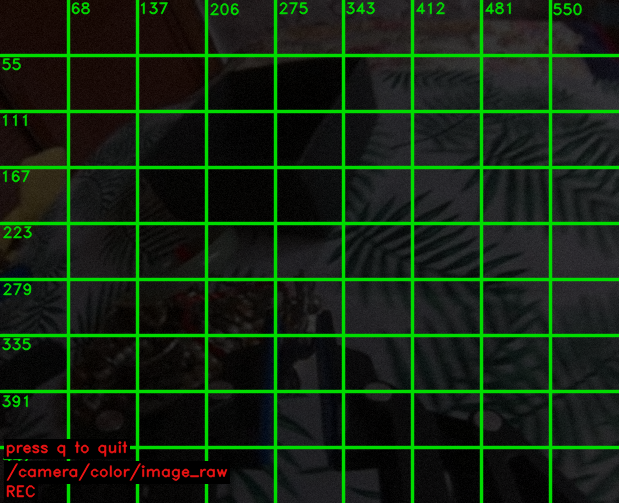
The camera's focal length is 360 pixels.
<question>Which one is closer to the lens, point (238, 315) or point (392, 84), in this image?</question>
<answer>point (238, 315)</answer>
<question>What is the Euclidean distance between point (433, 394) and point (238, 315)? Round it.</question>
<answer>10 centimeters</answer>
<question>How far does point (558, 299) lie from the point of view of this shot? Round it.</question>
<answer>14 centimeters</answer>
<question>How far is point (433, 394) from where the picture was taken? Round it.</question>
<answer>13 centimeters</answer>
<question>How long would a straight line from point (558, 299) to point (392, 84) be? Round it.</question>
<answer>24 centimeters</answer>
